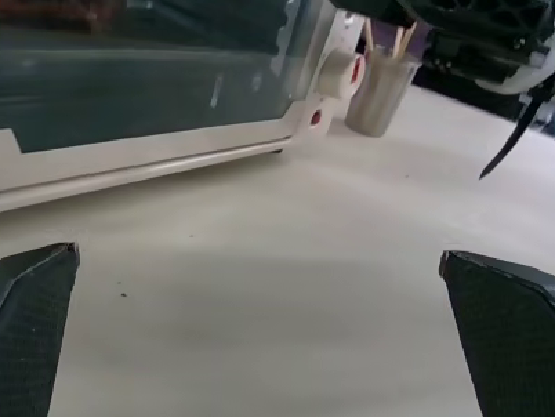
The actual distance between the spot at (256, 191) and the spot at (390, 123) is close to 22.9 cm.
The spot at (504, 405) lies at a distance from the spot at (147, 225) of about 23.0 cm.
Subtracting the depth of the spot at (504, 405) from that of the spot at (256, 191) gives 28.0 cm.
